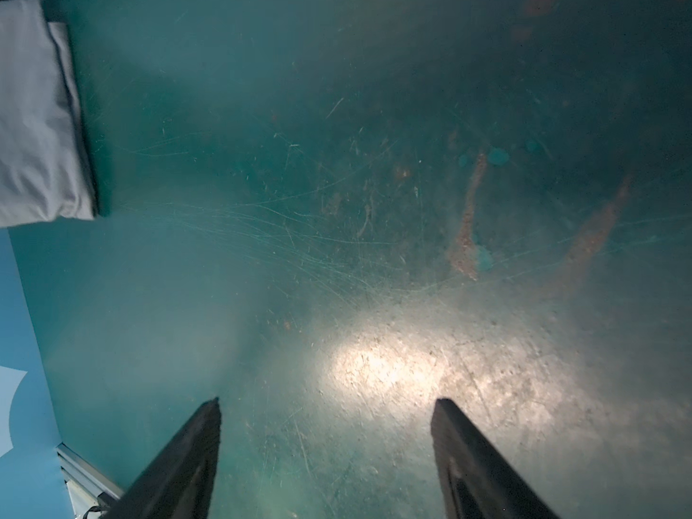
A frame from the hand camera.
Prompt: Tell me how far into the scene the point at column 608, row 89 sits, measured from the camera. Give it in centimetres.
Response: 12.7 cm

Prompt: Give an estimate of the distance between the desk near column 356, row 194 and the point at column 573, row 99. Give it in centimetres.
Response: 10.3 cm

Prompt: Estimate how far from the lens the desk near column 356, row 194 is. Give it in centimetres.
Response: 18.6 cm

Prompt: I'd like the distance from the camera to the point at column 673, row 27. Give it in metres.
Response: 0.116 m

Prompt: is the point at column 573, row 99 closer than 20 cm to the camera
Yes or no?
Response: yes

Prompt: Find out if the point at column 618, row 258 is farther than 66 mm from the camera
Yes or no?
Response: yes

